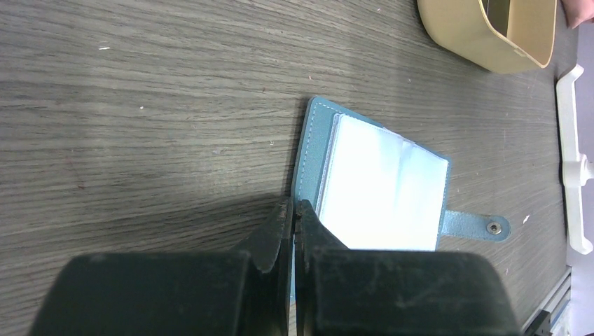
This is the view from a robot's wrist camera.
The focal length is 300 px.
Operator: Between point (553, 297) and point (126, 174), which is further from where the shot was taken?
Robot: point (553, 297)
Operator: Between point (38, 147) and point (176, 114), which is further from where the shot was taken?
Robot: point (176, 114)
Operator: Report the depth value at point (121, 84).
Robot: 4.1 in
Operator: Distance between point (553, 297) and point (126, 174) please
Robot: 27.4 in
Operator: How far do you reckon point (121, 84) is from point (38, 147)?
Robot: 1.3 in
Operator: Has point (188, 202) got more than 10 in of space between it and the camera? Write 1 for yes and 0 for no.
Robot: 0
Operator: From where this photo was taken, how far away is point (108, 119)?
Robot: 4.1 in
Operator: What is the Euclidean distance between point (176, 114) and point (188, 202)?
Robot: 1.4 in
